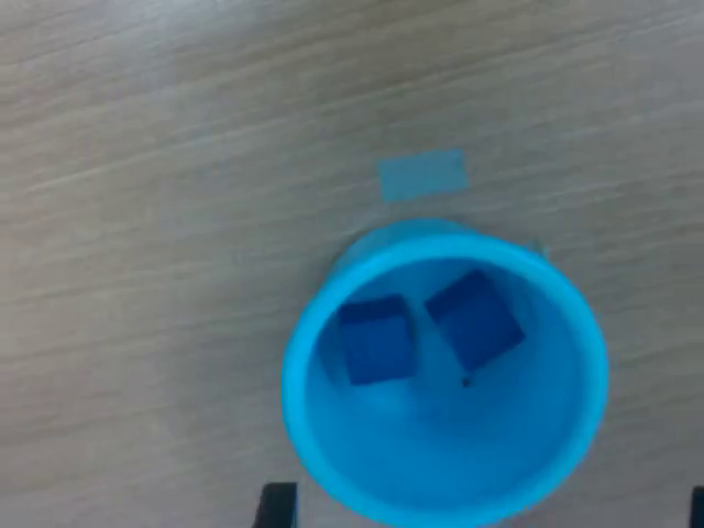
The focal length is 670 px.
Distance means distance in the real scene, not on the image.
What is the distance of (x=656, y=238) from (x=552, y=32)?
91 millimetres

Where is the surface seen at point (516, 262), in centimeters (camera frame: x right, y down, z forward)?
(4.8, -0.1, 19.3)

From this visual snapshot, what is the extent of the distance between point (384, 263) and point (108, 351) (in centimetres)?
14.5

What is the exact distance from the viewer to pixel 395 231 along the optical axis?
0.239m

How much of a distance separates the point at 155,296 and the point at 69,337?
40 mm

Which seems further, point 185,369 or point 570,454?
point 185,369

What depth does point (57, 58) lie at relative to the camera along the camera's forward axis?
24.5 centimetres

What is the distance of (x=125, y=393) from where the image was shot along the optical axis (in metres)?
0.284

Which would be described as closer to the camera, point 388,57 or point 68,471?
point 388,57

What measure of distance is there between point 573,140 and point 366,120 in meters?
0.079

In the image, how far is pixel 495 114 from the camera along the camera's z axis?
0.254 meters

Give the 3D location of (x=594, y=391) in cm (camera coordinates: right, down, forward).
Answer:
(7.4, 3.8, 20.5)

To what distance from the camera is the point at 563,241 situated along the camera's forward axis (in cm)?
26.9

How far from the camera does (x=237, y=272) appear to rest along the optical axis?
0.270m

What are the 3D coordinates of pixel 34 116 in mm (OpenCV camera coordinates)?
(-117, -55, 251)

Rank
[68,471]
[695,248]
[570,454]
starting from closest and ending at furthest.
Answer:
[570,454] < [695,248] < [68,471]

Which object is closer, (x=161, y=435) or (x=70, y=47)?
(x=70, y=47)

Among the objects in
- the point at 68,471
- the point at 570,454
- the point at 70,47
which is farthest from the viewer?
the point at 68,471

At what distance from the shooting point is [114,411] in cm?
28.7

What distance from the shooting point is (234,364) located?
28.1cm

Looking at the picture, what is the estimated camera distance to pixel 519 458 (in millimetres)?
228

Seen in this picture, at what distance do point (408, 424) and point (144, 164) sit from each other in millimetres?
145
